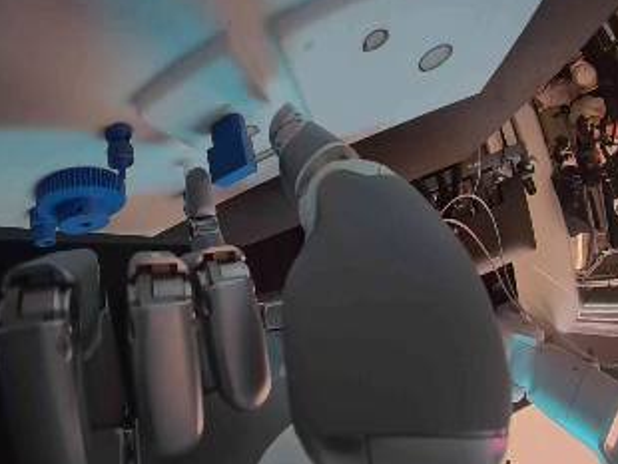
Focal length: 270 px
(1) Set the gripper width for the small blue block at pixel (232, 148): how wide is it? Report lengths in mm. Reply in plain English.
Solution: For the small blue block at pixel (232, 148), the width is 22 millimeters.
